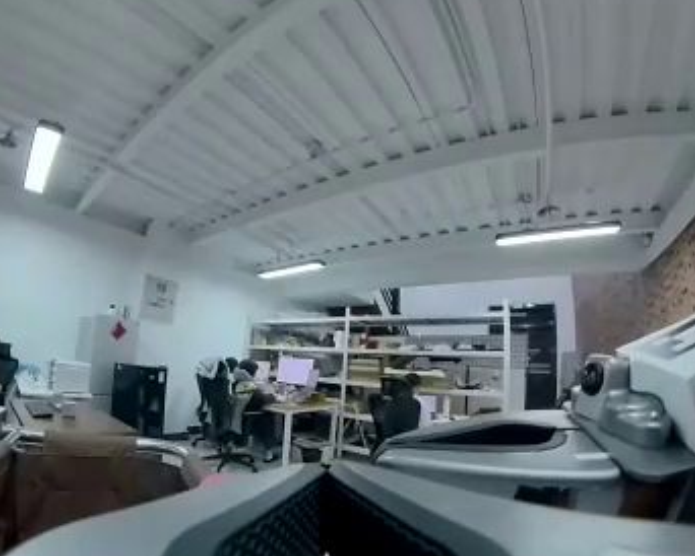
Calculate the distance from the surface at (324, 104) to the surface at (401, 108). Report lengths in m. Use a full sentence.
Measured in 3D, the distance from the surface at (324, 104) to the surface at (401, 108) is 0.64 m.

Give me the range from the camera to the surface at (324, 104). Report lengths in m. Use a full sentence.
In this image, the depth of the surface at (324, 104) is roughly 2.34 m.

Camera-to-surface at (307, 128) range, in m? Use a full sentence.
The camera is separated from the surface at (307, 128) by 2.56 m.

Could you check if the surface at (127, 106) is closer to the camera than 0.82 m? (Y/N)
N.

